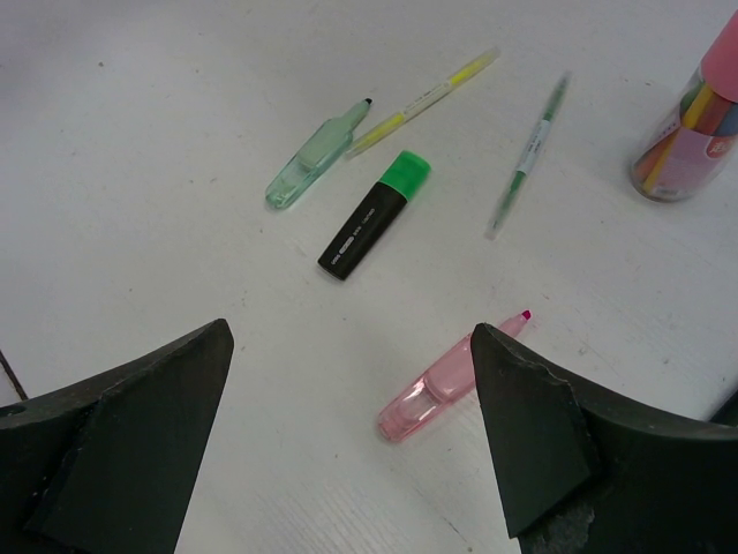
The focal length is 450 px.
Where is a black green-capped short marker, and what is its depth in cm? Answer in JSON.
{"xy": [400, 181], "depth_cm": 32.0}
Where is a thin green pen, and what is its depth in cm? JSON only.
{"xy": [539, 135], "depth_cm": 33.3}
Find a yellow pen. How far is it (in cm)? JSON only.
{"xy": [477, 64], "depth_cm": 36.1}
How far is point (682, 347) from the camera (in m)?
0.268
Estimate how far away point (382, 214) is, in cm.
31.4
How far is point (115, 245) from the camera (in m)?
0.355
